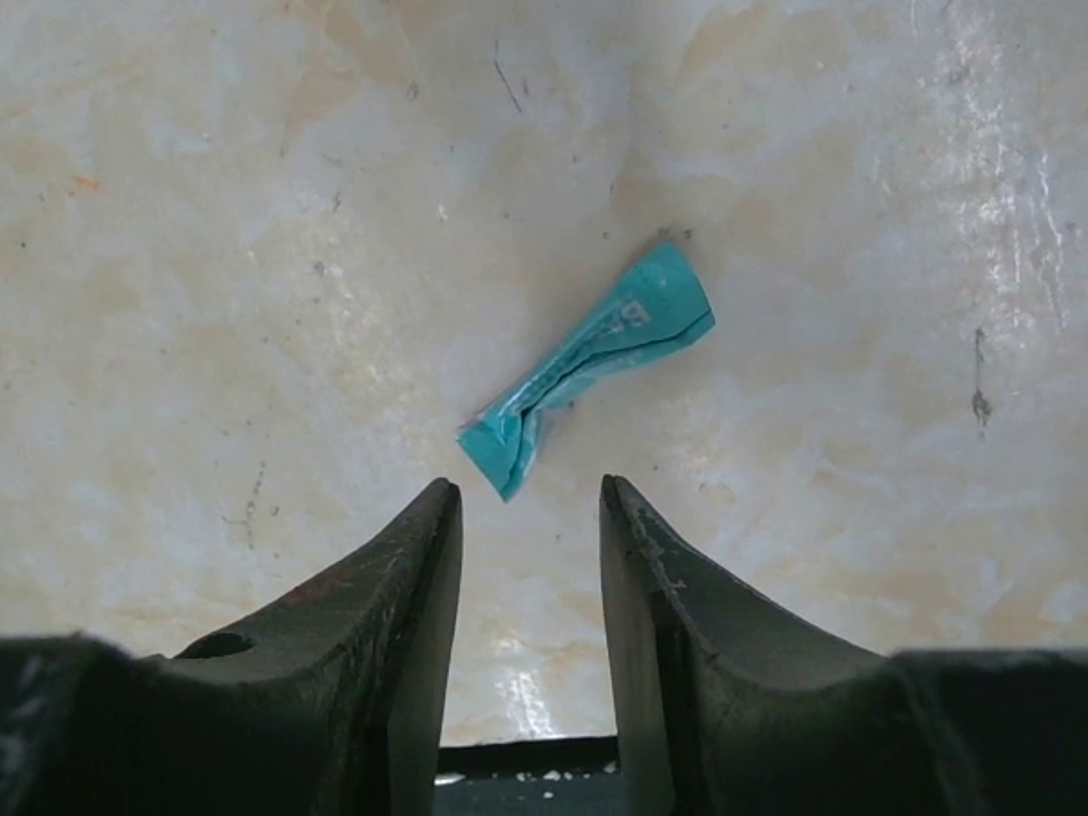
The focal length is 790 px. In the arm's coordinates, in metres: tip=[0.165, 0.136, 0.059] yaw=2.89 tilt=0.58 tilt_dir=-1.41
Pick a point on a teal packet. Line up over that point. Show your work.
Teal packet: at (648, 319)
Going straight down, the gripper lands at: (585, 404)
Gap right in the picture ≈ 0.015 m
Gap up in the picture ≈ 0.025 m
Picture right, in the arm's axes = (cos(yaw), sin(yaw)) = (cos(2.89), sin(2.89)) = (-0.969, 0.249)
Picture up, in the arm's axes = (-sin(yaw), cos(yaw)) = (-0.249, -0.969)
Move = gap right * picture right + gap up * picture up = 0.015 * (-0.969, 0.249) + 0.025 * (-0.249, -0.969) = (-0.021, -0.020) m
New position = tip + move = (0.165, 0.136) + (-0.021, -0.020) = (0.144, 0.116) m
Length of the move = sqrt((-0.021)^2 + (-0.020)^2) = 0.029 m
Lined up to begin with (within 0.02 m)? 0.029 >= 0.02, so no
